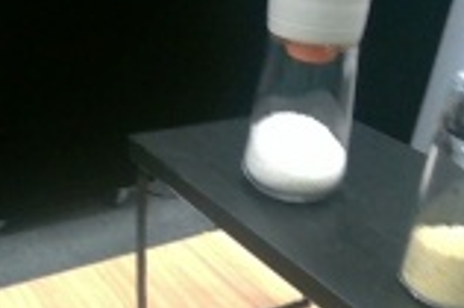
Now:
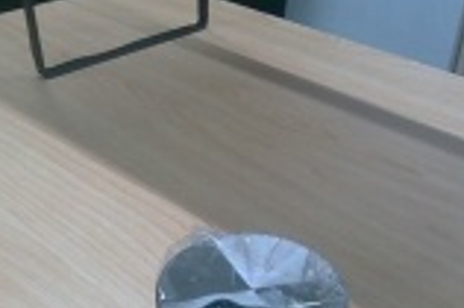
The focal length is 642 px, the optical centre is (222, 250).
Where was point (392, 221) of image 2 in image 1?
out of view
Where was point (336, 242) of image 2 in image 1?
out of view
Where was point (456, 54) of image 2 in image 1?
out of view
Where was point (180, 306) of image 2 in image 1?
out of view
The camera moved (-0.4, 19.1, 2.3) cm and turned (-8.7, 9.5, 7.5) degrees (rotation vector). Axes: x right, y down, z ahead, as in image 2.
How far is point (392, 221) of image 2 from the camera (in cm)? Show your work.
In image 1: out of view, so can't triangulate
Estimated depth ≈ 41.8 cm
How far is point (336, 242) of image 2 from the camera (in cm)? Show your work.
In image 1: out of view, so can't triangulate
Estimated depth ≈ 39.7 cm
